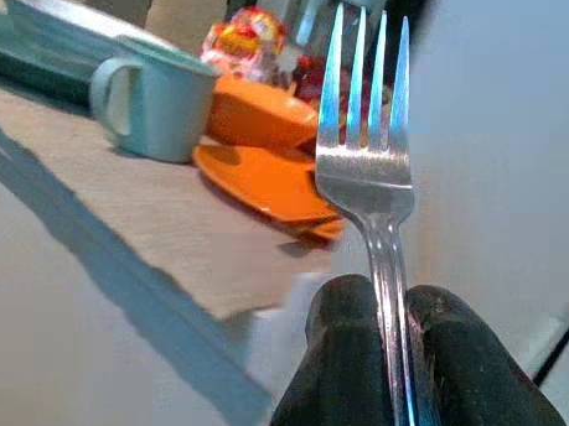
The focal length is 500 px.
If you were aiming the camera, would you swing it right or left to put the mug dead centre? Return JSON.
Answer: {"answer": "left"}
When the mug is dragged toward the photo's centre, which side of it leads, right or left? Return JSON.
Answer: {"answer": "right"}
